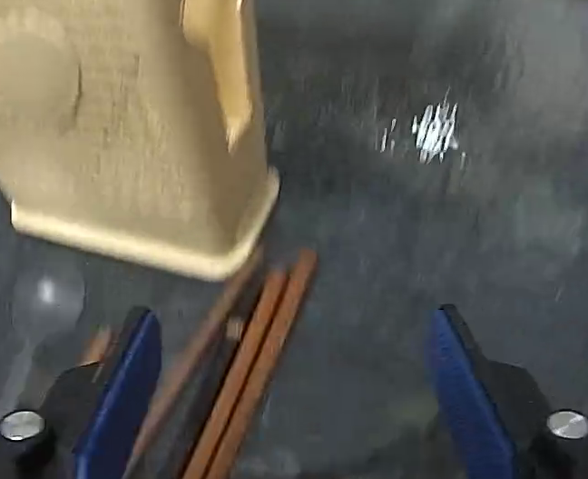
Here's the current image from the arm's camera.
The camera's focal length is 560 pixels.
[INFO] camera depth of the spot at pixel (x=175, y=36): 0.15 m
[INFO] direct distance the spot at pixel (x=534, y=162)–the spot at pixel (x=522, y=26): 0.15 m
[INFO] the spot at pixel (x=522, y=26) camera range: 0.35 m
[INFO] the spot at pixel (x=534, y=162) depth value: 0.26 m
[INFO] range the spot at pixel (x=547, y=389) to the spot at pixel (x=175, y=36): 0.17 m
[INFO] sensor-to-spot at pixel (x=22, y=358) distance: 0.21 m
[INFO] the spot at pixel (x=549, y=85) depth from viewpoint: 0.30 m
